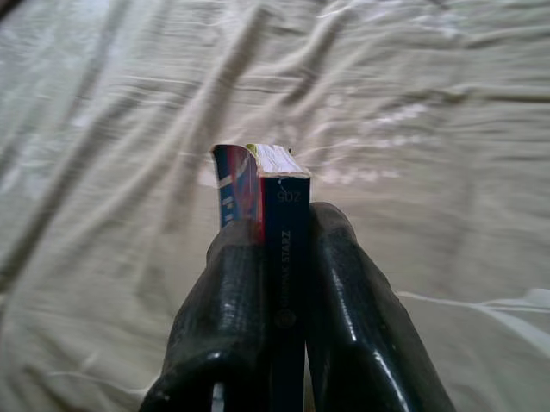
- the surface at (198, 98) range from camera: 15.2 inches
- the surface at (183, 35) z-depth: 17.3 inches
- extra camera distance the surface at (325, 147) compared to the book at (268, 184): 10.1 inches
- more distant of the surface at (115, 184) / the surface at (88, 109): the surface at (88, 109)
